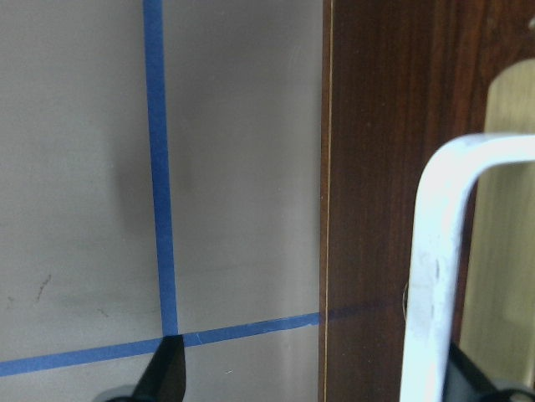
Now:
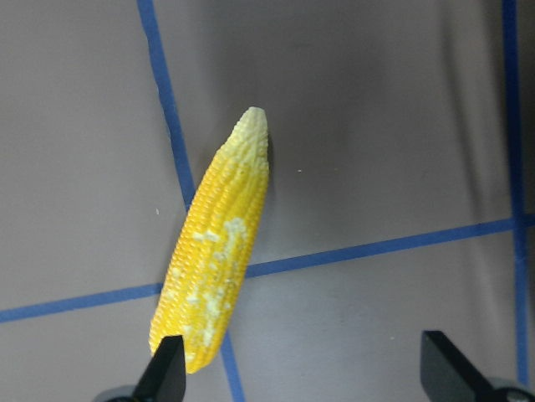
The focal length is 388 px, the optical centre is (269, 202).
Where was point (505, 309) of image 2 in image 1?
out of view
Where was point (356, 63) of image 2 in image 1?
out of view
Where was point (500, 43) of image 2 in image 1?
[145, 142]
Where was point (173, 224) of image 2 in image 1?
out of view
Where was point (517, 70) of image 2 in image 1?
[166, 175]
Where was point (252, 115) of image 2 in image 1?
out of view
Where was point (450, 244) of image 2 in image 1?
[85, 365]
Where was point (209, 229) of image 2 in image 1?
out of view
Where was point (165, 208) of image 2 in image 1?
out of view
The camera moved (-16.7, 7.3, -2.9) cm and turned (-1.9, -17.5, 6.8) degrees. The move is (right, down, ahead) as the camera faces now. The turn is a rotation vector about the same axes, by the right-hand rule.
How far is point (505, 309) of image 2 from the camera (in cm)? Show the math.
In image 1: out of view, so can't triangulate
Estimated depth ≈ 32.0 cm
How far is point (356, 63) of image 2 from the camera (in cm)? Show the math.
In image 1: out of view, so can't triangulate
Estimated depth ≈ 26.9 cm
